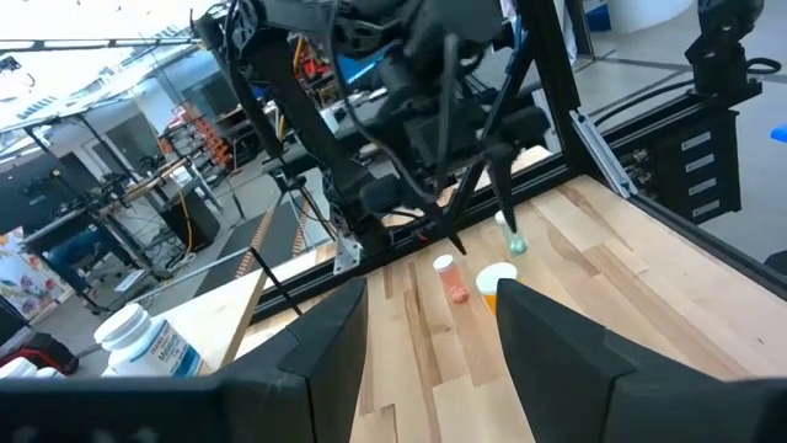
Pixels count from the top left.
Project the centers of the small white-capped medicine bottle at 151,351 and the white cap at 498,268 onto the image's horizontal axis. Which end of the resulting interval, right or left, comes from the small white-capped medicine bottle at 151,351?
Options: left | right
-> left
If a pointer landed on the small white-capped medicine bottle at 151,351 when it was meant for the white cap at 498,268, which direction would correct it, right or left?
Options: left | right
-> right
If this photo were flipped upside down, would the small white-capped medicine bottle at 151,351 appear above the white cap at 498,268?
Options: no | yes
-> yes
